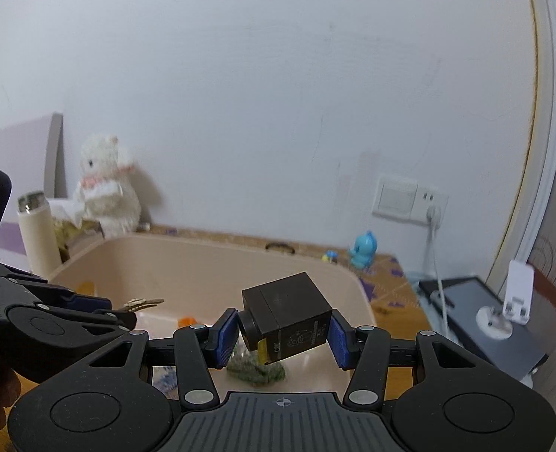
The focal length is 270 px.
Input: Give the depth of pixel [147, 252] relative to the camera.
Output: Maybe 29.5 cm.
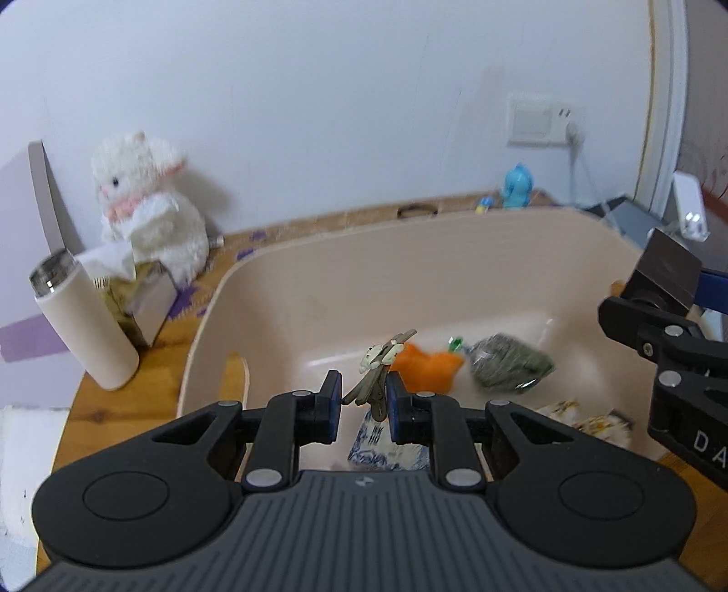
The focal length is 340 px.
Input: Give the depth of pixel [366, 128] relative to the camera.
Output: Maybe 45.7 cm.
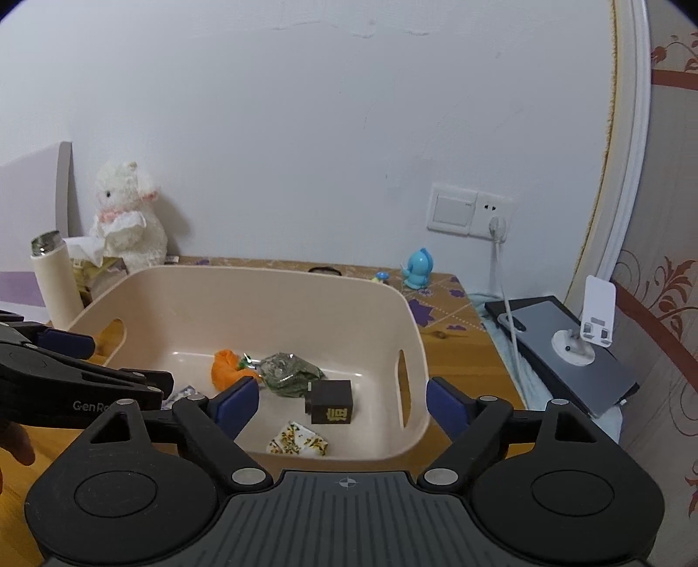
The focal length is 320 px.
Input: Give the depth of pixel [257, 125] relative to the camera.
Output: Maybe 49.1 cm.
